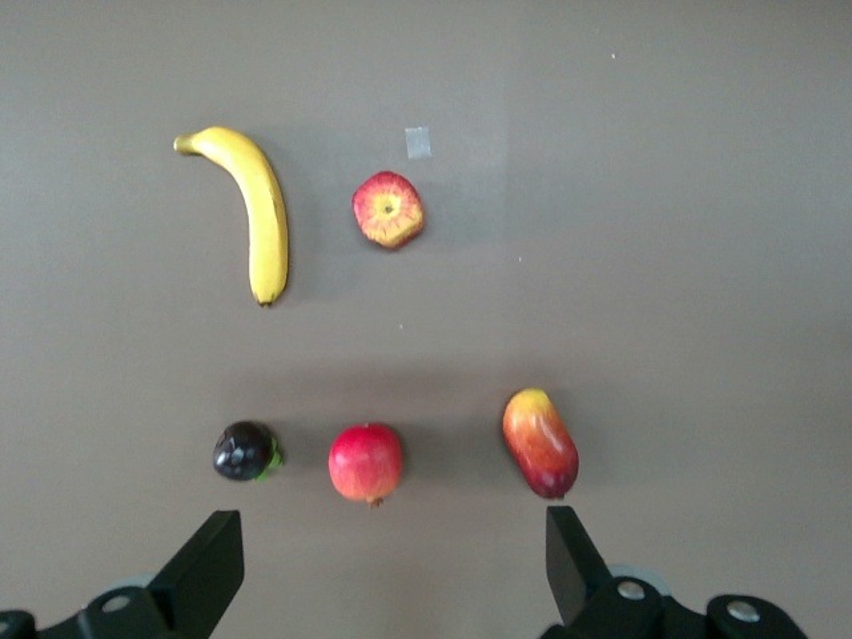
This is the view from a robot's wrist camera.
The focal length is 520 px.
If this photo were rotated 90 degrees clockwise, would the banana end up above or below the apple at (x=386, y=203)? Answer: Above
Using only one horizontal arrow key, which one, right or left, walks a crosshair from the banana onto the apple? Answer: Right
